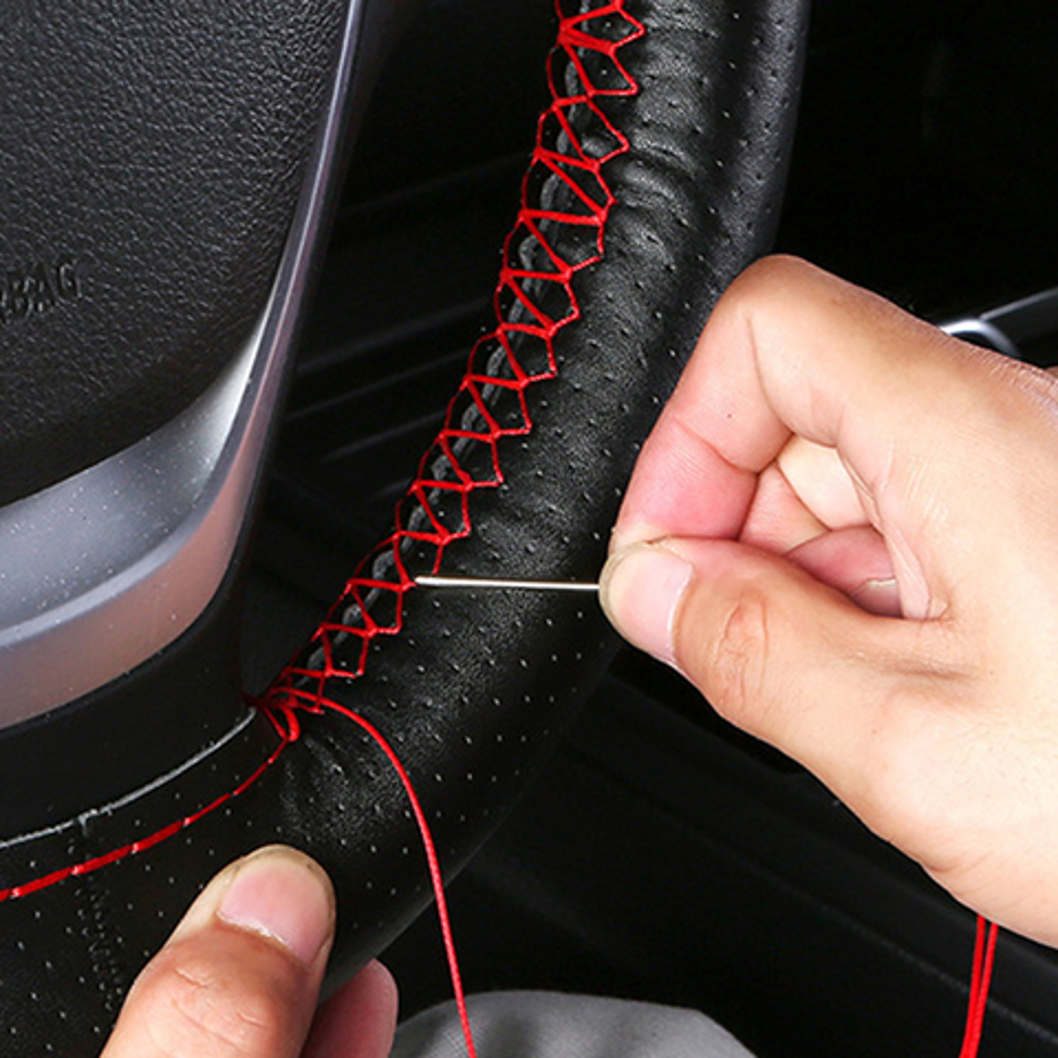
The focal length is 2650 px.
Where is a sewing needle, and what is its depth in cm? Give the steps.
Position in the image: (505, 585)
Edges: (415, 580), (598, 587)
Apparent span = sqrt((598 - 415)^2 + (587 - 580)^2) = 183 px
Physical span: about 2.9 cm
Depth = focal length * physical span / apparent span = 2650 * 2.9 / 183 = 42.0 cm
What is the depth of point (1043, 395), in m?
0.390
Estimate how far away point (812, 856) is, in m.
0.529
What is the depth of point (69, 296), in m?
0.367
